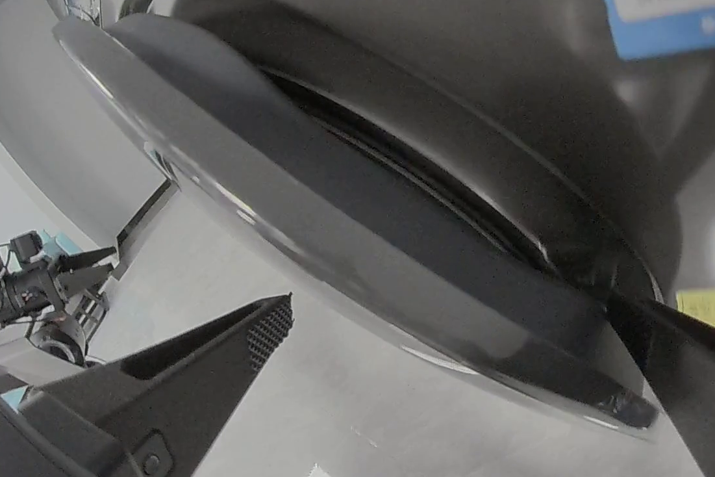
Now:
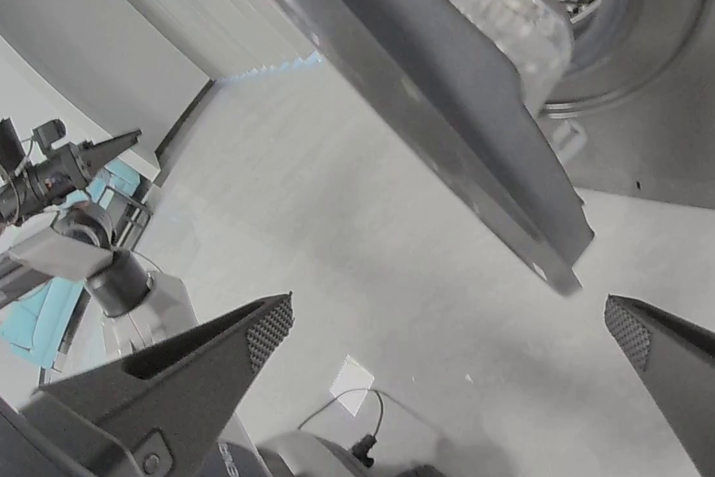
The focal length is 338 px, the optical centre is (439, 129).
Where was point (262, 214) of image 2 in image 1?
hidden
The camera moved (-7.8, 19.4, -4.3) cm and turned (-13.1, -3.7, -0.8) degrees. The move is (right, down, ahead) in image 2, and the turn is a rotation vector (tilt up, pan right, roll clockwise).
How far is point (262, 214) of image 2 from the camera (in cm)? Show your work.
Match in image 1: hidden, so can't triangulate
Depth by eye ≈ 117.8 cm
